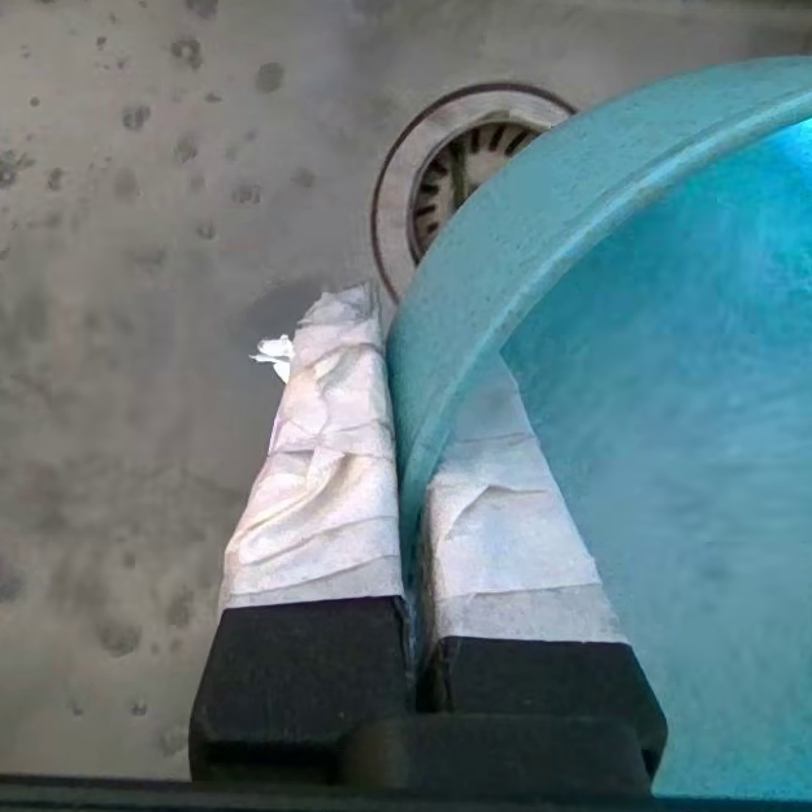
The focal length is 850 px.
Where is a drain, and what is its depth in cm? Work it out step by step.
Location: (477, 127)
Endpoints: (372, 244), (520, 87)
Size in pixels = sqrt((520 - 372)^2 + (244 - 87)^2) = 216 px
Physical size: about 9.6 cm
Distance from the camera = focal length * physical size / size in pixels = 850 * 9.6 / 216 = 37.8 cm
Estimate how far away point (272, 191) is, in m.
0.353
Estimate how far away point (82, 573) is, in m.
0.351
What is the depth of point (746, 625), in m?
0.176
